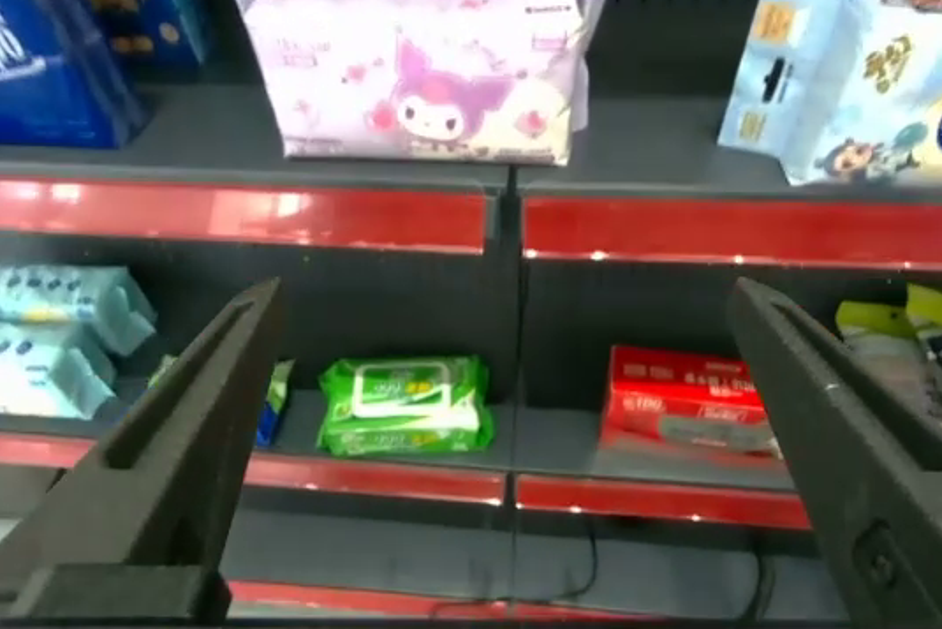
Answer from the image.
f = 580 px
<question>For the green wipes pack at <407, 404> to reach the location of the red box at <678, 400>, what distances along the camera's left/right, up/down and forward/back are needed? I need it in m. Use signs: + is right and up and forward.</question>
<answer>(+0.298, +0.018, -0.098)</answer>
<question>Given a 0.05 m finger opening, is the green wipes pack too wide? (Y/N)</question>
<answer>Y</answer>
